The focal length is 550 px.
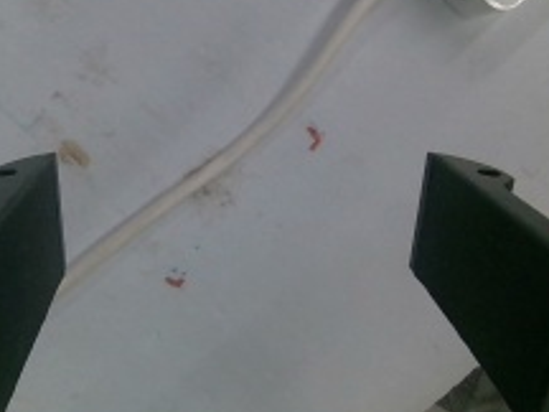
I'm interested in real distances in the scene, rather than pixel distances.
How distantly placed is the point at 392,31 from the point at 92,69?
5.38 inches

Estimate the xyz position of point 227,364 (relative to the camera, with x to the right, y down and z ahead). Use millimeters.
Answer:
(-25, 82, 288)

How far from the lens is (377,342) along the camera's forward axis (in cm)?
29.4

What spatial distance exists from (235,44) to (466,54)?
4.10 inches

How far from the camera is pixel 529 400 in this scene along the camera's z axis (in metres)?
0.086

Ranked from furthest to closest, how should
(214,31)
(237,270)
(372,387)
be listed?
(372,387) → (237,270) → (214,31)

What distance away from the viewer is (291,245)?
275mm

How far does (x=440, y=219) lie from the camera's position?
0.378ft

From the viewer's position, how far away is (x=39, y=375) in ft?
0.913

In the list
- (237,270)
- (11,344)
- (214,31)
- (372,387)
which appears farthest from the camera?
(372,387)

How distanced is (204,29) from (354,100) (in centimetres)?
7.6

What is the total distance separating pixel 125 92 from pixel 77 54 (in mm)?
28

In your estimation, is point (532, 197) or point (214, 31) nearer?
point (214, 31)

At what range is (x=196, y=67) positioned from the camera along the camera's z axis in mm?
248

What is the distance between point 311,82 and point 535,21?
0.337ft

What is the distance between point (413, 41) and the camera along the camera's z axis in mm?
257

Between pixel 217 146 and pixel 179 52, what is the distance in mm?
47

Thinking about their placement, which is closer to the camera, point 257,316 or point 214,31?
point 214,31

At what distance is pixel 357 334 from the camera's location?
29.1 cm

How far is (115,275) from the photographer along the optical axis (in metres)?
0.269

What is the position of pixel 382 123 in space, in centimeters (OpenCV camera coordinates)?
(4.9, -3.9, 26.5)

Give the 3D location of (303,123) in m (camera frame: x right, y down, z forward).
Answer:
(0.013, -0.039, 0.260)

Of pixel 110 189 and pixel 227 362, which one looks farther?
pixel 227 362
